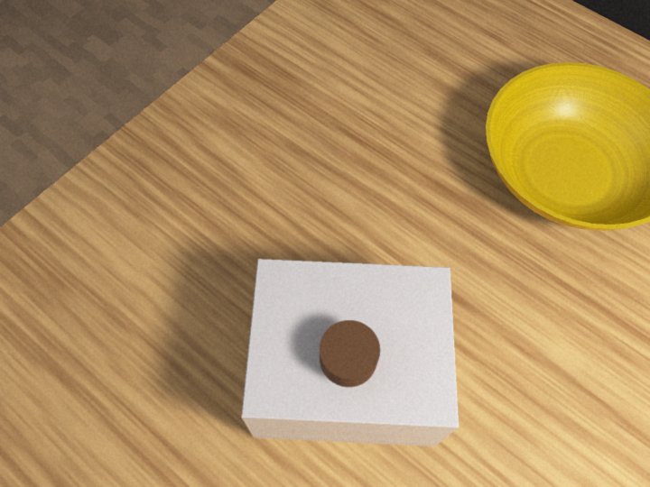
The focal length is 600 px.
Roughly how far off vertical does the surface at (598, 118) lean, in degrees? 49
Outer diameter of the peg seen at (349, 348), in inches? 1
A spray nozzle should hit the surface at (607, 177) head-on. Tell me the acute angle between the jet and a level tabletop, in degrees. 89
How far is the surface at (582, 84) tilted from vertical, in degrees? 30
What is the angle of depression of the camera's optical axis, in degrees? 63
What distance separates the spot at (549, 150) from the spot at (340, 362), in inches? 10
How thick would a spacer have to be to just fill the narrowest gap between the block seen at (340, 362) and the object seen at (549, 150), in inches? 3
